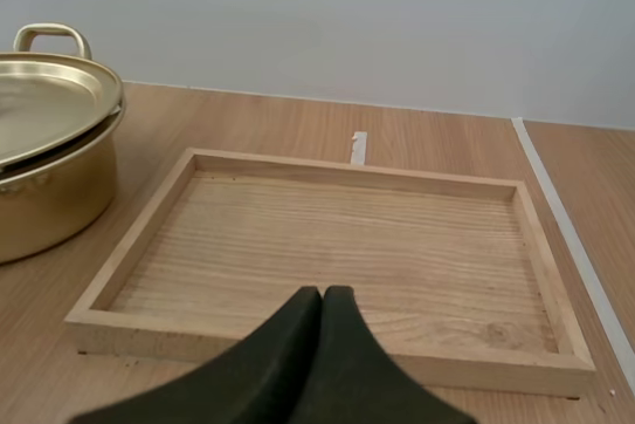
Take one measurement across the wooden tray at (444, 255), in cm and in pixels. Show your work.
Physical size ~ 25.9 cm
Edge pixels: (116, 248), (565, 291)
Apparent size = sqrt((565 - 116)**2 + (291 - 248)**2) = 451 px
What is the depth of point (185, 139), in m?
0.398
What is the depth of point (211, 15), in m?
0.431
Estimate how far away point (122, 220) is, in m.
0.309
